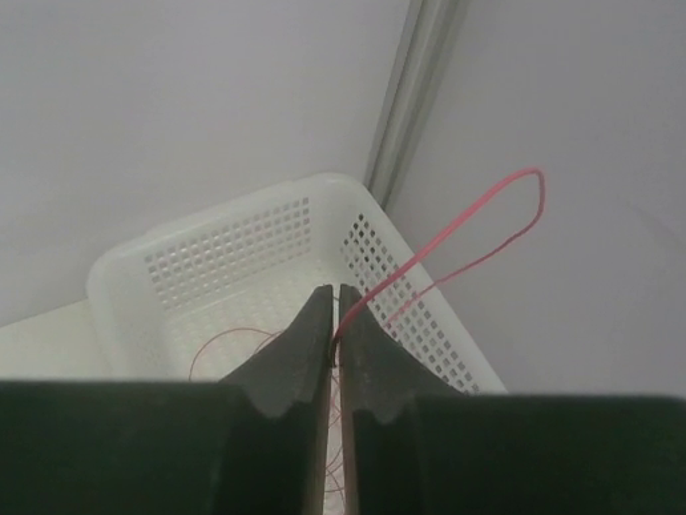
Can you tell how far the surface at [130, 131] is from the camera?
Close to 38.0 cm.
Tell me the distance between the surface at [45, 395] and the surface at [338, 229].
About 57.3 cm, straight-line.
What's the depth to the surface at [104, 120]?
Close to 36.0 cm.
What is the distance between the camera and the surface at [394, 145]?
Its depth is about 52.1 cm.
